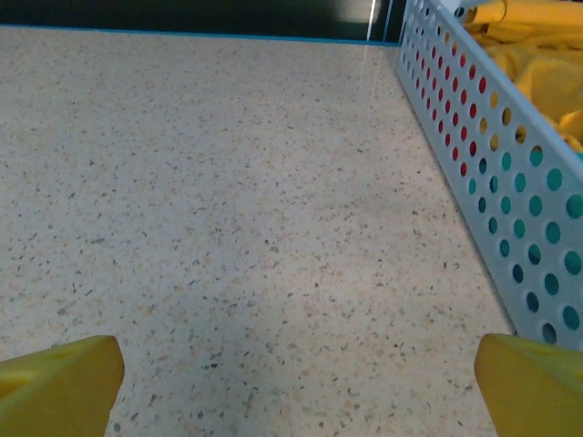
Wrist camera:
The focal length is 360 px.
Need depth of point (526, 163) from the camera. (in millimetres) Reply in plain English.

The camera is 155 mm from point (526, 163).

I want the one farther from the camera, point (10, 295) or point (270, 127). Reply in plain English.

I'd go with point (270, 127).

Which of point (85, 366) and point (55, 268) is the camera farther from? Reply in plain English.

That's point (55, 268).

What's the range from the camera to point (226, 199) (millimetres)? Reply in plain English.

Maybe 225 mm.

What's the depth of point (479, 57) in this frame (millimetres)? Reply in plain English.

About 189 mm from the camera.

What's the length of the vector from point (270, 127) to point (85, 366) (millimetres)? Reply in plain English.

That's roughly 226 mm.

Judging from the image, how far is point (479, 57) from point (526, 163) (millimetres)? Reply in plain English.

approx 71 mm

